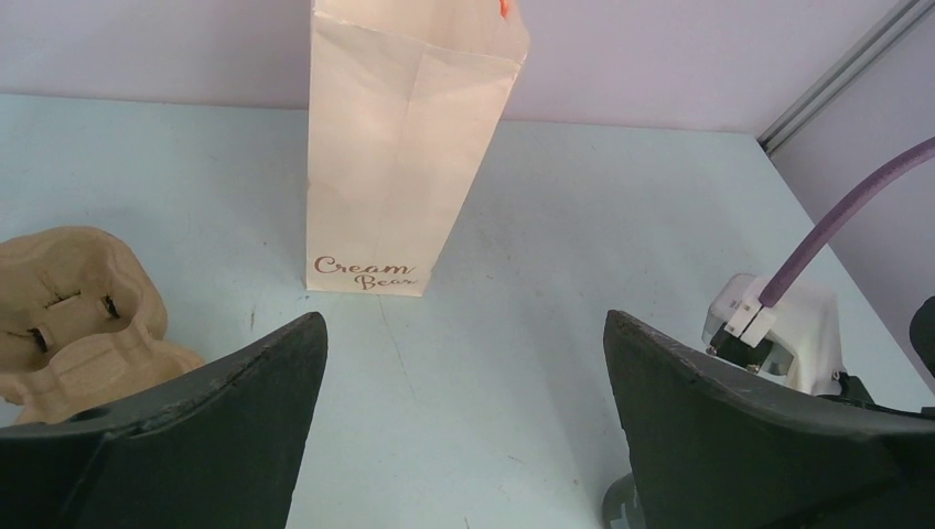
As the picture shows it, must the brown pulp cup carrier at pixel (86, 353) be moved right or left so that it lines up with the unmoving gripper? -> right
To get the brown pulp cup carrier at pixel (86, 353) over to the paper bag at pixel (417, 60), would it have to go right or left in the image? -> right
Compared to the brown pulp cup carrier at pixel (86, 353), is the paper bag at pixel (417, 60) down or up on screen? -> up
